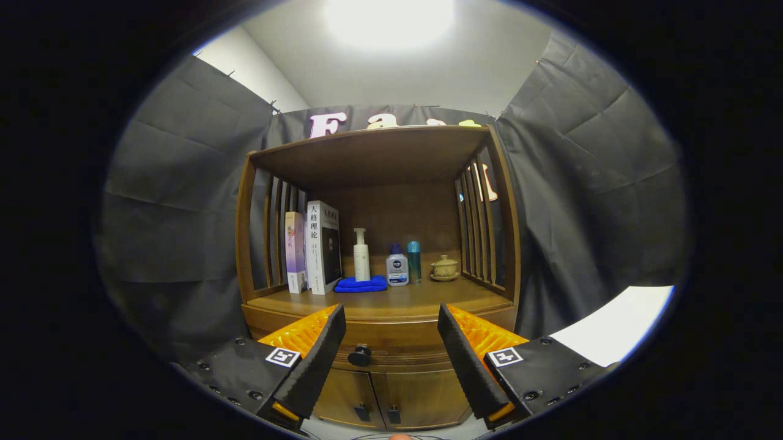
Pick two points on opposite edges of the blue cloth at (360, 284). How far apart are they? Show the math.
Physical span ≈ 13.1 cm
Edge pixels: (336, 286), (387, 282)
Apparent span = sqrt((387 - 336)^2 + (286 - 282)^2) = 51 px
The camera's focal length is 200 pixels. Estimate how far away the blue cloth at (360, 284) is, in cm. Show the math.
Depth = focal length * physical span / apparent span = 200 * 13.1 / 51 = 51.4 cm
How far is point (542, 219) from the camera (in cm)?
88.5
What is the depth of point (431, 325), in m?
0.285
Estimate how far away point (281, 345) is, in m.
0.076
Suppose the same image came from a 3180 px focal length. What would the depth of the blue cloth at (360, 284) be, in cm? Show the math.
Depth = focal length * physical span / apparent span = 3180 * 13.1 / 51 = 816.8 cm
